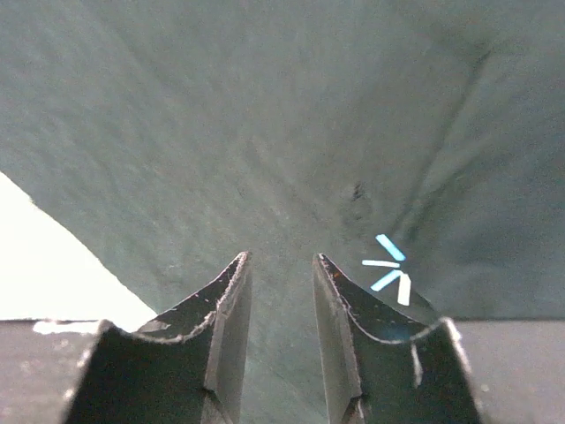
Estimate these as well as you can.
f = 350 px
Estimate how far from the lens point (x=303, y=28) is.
0.194m
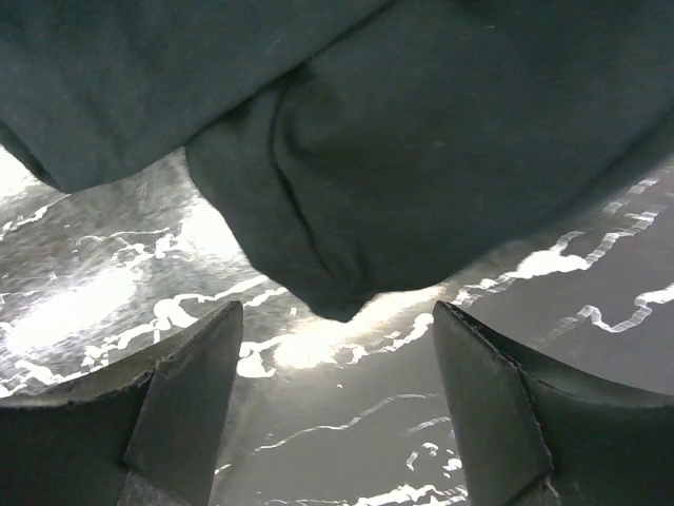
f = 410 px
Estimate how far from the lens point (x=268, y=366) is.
0.221m
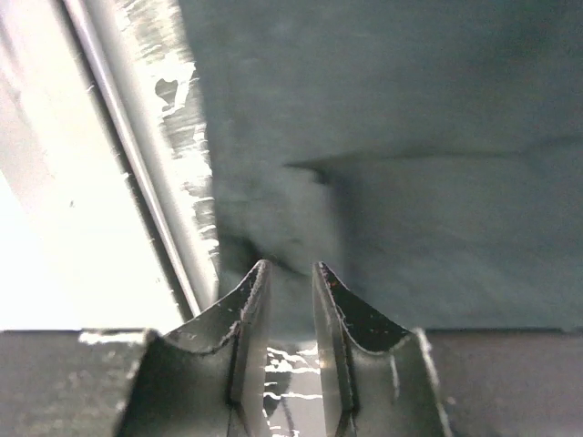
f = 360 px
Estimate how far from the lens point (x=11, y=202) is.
0.300m
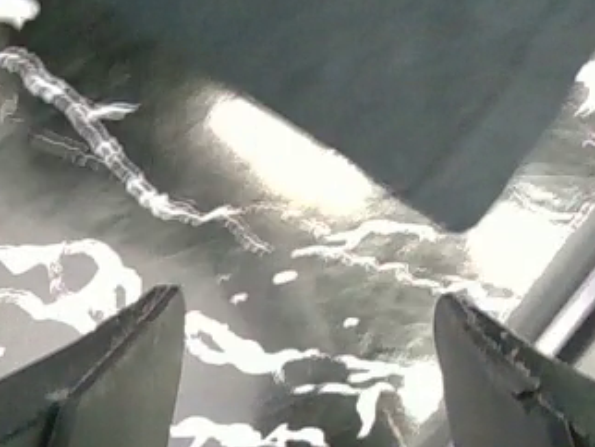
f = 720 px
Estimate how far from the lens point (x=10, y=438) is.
0.076m
